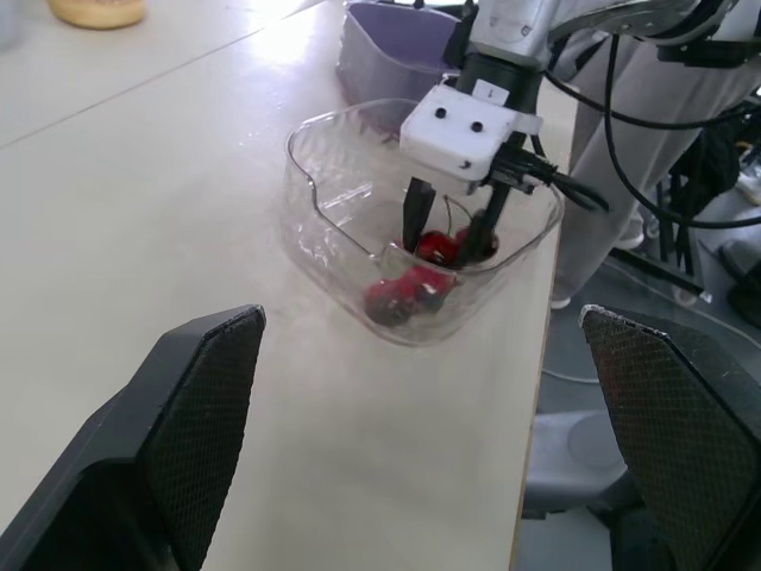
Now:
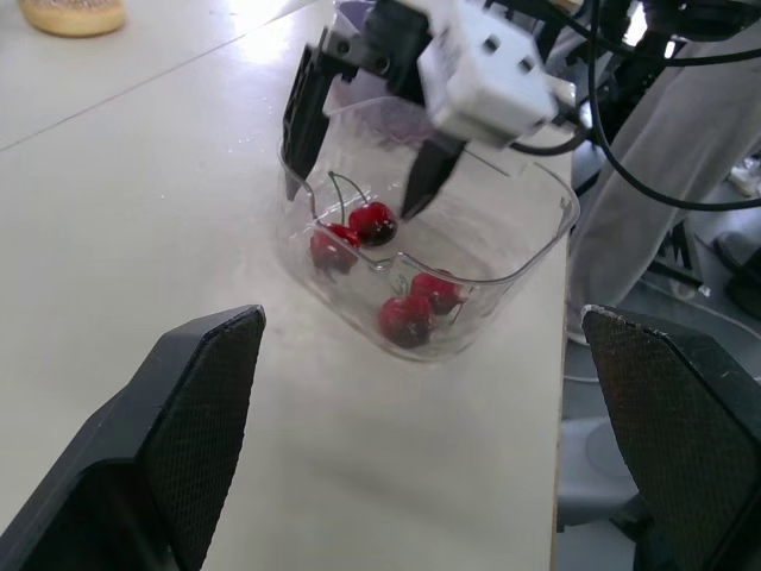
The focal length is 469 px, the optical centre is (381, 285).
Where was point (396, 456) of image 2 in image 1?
[380, 429]
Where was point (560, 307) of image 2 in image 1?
[545, 298]
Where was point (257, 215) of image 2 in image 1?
[263, 205]
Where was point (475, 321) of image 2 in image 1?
[462, 311]
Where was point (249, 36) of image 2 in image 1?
[262, 32]
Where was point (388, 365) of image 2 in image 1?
[378, 348]
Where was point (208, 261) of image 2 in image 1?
[216, 245]
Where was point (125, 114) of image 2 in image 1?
[142, 105]
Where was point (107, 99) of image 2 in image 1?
[126, 90]
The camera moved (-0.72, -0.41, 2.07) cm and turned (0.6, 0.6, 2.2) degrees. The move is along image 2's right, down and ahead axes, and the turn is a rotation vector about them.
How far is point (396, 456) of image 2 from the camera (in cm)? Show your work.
In image 1: (380, 429)
Lens distortion: small
Without the rotation = (380, 429) rotated by (-0.6, -0.6, -2.2) degrees = (381, 434)
Parallax in y = 434 - 456 = -22 px
Pixels from centre = 434 - 285 = 149 px
Depth = (focal length * move down - pixels from centre * move ahead) / parallax = (469 * (-0.41) - 149 * 2.07) / (-22) = (-192.29 - 308.43) / (-22) = -500.72 / (-22) = 22.8 cm
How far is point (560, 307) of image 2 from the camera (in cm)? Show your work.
In image 1: (545, 298)
Lens distortion: small
Without the rotation = (545, 298) rotated by (-0.6, -0.6, -2.2) degrees = (540, 297)
Parallax in x = 540 - 560 = -20 px
Pixels from centre = 540 - 381 = 159 px
Depth = (focal length * move right - pixels from centre * move ahead) / parallax = (469 * (-0.72) - 159 * 2.07) / (-20) = (-337.68 - 329.13) / (-20) = -666.81 / (-20) = 33.3 cm
